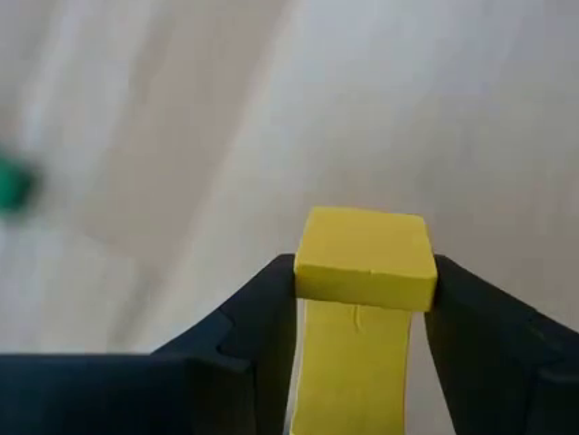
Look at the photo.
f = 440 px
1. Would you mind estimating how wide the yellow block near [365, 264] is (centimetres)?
3.0
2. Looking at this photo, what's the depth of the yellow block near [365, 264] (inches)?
3.7
